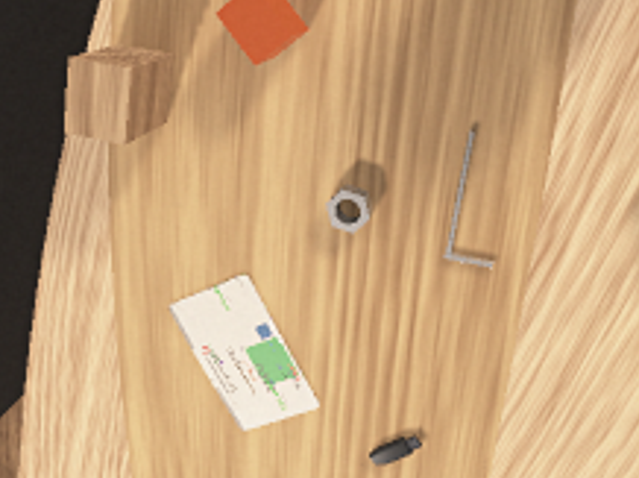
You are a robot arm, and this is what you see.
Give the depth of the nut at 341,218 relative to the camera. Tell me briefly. I'd say 370 mm.
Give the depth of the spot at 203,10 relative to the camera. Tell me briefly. I'd say 357 mm.
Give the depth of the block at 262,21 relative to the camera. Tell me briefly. I'd say 323 mm.
